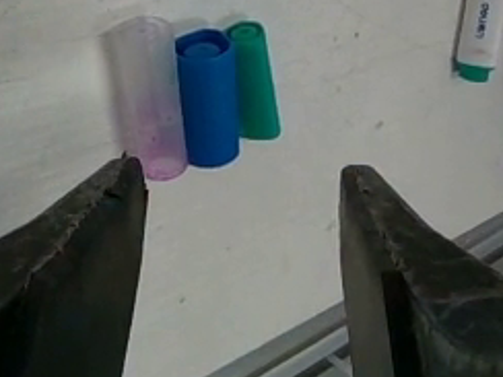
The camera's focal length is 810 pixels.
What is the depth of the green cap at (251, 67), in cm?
21.8
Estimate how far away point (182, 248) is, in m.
0.22
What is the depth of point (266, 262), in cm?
25.3
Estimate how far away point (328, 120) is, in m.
0.25
